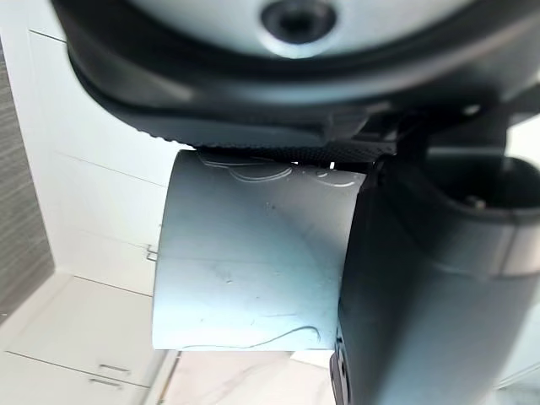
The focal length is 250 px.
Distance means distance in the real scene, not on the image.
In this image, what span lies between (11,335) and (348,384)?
1573 millimetres

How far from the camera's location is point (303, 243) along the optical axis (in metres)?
0.07

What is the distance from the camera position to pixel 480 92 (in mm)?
43

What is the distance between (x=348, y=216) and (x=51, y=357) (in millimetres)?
1492

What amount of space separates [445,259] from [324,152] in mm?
43

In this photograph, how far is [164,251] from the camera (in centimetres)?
6.7

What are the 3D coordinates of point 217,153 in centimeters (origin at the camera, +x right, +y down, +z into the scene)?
(-2.0, -1.9, 7.8)

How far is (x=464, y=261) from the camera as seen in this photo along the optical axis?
3.9 cm

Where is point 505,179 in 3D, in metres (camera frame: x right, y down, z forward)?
(0.038, -0.006, 0.042)

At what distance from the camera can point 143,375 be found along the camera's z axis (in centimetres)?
108.7

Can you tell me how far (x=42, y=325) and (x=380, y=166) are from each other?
156.8cm

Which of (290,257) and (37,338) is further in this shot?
(37,338)

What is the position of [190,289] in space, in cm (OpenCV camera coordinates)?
(-2.4, 2.0, 6.8)

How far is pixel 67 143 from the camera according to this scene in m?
0.91

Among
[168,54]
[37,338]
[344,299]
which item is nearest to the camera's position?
[168,54]

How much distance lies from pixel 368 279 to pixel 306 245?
0.02m

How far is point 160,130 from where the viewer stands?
6.0 centimetres

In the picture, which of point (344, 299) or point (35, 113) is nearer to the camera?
point (344, 299)

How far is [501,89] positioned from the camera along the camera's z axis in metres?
0.04

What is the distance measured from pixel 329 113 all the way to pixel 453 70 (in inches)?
0.80

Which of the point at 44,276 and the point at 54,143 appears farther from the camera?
the point at 44,276

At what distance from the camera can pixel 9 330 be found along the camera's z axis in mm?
1037

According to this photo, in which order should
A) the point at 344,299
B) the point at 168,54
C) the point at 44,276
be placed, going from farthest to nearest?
the point at 44,276 > the point at 344,299 > the point at 168,54
